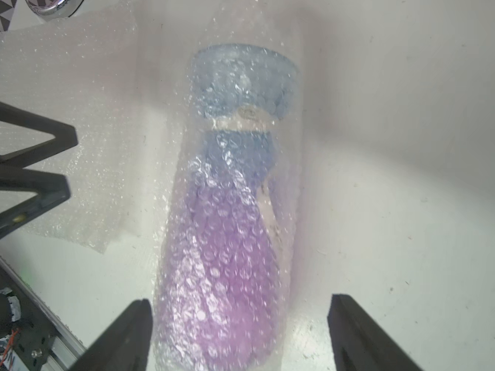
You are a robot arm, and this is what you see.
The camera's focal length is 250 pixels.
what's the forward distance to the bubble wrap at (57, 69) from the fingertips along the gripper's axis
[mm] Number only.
348
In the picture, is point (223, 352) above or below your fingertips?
below
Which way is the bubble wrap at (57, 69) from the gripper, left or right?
left
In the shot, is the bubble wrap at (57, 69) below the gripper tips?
no
